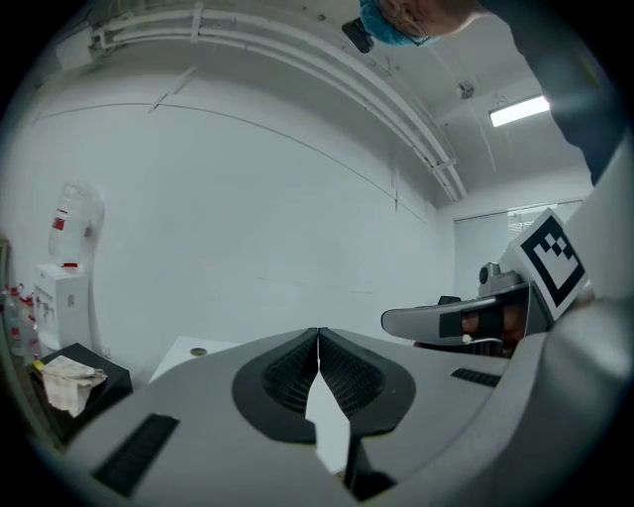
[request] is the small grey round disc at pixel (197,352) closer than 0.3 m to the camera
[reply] Nope
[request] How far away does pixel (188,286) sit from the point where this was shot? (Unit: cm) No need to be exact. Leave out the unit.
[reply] 67
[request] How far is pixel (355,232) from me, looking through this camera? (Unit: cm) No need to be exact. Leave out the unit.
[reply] 121
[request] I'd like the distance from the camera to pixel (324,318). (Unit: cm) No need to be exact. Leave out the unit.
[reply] 103
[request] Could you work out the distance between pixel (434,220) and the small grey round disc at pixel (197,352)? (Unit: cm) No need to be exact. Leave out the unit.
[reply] 302
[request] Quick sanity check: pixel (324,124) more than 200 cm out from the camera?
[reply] Nope
